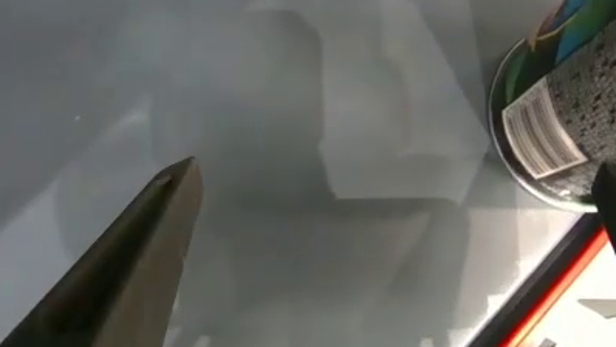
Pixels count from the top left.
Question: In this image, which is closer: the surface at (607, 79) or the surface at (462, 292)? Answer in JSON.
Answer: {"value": "surface at (607, 79)"}

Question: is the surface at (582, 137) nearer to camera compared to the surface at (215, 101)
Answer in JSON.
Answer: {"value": true}

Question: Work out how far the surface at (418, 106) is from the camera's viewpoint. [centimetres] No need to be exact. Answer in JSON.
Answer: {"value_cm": 17}

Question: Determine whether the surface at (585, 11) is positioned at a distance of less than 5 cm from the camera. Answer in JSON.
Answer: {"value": false}

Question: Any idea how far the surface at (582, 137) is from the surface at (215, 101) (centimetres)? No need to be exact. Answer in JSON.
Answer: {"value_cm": 11}

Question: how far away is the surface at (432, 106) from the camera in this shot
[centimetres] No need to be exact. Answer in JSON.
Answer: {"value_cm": 17}

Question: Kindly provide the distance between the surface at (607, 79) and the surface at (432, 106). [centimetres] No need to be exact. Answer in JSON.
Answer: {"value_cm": 7}

